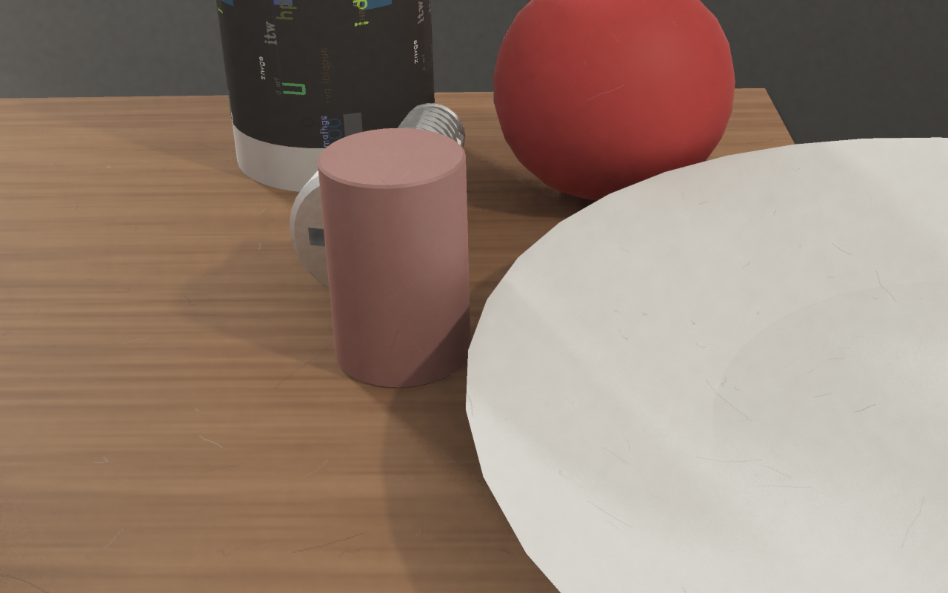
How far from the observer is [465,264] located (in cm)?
27.8

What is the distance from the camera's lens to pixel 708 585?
0.677 feet

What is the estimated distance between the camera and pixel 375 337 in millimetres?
275

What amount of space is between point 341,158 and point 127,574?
0.099 m

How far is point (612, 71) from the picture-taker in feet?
1.062

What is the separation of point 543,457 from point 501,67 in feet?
0.504

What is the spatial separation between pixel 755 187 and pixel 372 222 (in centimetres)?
12.2

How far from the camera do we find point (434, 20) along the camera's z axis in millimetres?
533

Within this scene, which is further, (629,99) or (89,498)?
(629,99)

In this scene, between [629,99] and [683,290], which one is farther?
[629,99]

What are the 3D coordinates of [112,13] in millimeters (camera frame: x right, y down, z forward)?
(-165, -129, 553)

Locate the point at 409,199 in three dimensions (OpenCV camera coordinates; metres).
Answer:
(-0.014, -0.021, 0.257)

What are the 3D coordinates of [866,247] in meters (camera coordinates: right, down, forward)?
(0.104, -0.013, 0.319)

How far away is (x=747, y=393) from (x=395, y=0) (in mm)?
162

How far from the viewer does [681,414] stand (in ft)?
0.851

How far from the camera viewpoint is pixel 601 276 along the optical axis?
292 mm

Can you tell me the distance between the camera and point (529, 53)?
33.5 centimetres

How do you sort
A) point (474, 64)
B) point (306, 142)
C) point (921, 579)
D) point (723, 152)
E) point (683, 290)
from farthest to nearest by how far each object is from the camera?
point (474, 64)
point (723, 152)
point (306, 142)
point (683, 290)
point (921, 579)

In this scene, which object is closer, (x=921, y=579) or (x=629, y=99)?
(x=921, y=579)

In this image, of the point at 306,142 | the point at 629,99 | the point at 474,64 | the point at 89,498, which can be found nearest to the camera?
the point at 89,498

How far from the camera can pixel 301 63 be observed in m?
0.355

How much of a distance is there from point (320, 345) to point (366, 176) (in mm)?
56

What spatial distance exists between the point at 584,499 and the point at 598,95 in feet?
0.459
